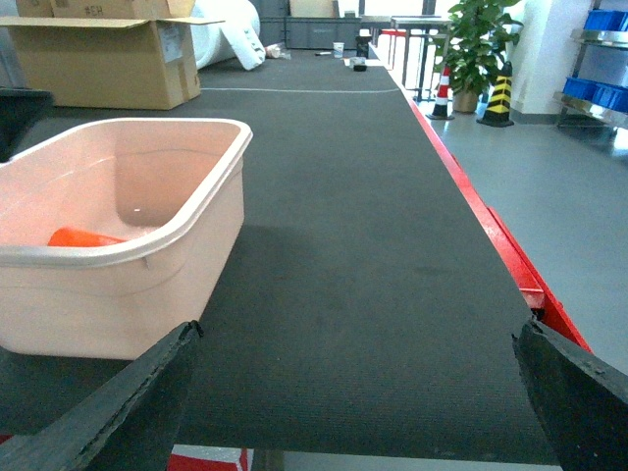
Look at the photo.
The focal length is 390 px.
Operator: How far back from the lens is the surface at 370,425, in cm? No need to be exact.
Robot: 34cm.
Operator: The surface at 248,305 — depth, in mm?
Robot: 438mm.
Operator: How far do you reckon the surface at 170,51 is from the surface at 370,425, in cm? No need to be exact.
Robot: 124cm.
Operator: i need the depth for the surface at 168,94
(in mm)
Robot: 1197mm.
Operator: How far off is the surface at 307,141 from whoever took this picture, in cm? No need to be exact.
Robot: 96cm.
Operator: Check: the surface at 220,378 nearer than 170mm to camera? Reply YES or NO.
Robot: NO.
